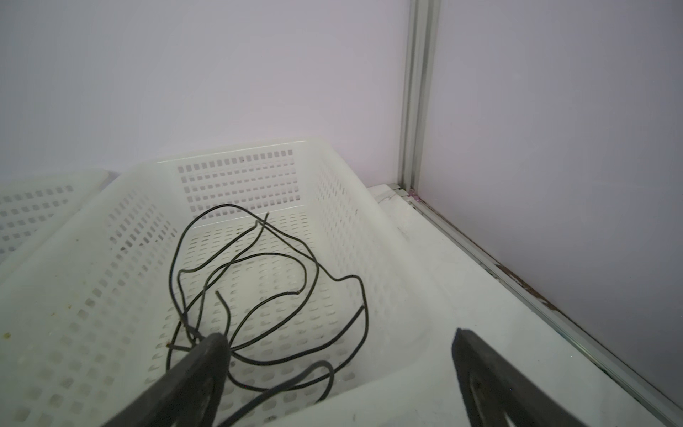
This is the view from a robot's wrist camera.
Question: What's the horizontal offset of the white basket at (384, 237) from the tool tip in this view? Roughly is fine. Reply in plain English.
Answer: For the fingers to line up with the white basket at (384, 237), the hand should shift 38 millimeters right.

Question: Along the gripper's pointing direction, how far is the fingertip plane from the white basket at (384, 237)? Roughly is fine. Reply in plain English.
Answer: The white basket at (384, 237) lies ahead of the gripper tips, along the gripper axis, by 88 millimeters.

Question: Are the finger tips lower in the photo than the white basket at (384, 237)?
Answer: Yes.

